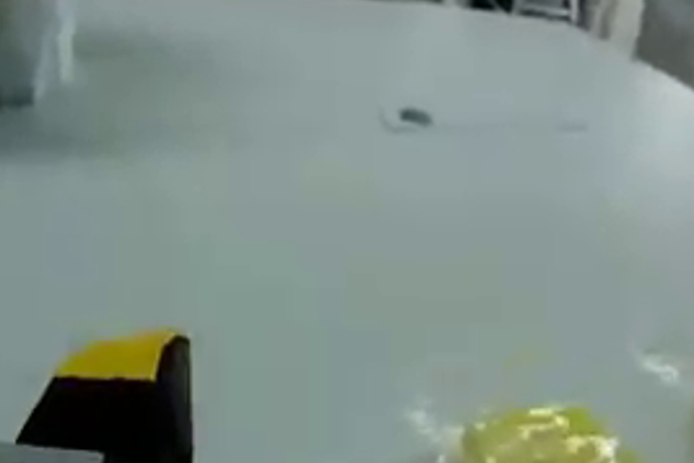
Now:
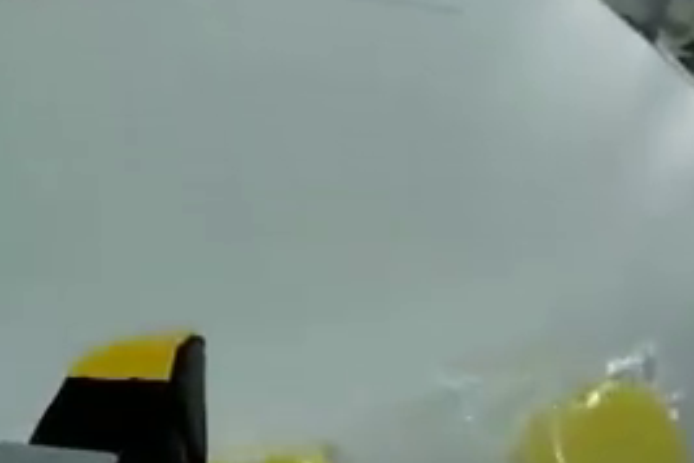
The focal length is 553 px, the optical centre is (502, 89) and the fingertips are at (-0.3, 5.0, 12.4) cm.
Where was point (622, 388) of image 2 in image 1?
out of view
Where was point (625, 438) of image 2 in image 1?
out of view
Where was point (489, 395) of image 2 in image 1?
[674, 374]
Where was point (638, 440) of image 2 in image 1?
out of view
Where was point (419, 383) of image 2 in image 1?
[627, 369]
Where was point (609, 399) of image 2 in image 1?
out of view
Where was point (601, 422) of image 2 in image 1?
out of view
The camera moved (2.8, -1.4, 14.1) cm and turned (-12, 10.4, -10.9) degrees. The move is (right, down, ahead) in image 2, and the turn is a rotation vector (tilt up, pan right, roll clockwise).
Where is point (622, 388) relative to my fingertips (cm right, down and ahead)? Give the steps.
Same point in image 1: out of view, so can't triangulate
Depth ≈ 23.3 cm
Right of the camera ≈ 5.8 cm
Down from the camera ≈ 14.3 cm
From the fingertips = (right, down, depth) - fingertips = (5.8, 14.3, 23.3) - (-0.3, 5.0, 12.4) = (6.1, 9.3, 10.9) cm
Between the fingers? no
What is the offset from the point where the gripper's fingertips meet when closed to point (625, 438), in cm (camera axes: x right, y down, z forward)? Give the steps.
Same point in image 1: out of view, so can't triangulate
Depth ≈ 20.8 cm
Right of the camera ≈ 5.5 cm
Down from the camera ≈ 15.6 cm
From the fingertips = (right, down, depth) - fingertips = (5.5, 15.6, 20.8) - (-0.3, 5.0, 12.4) = (5.8, 10.6, 8.4) cm
Between the fingers? no
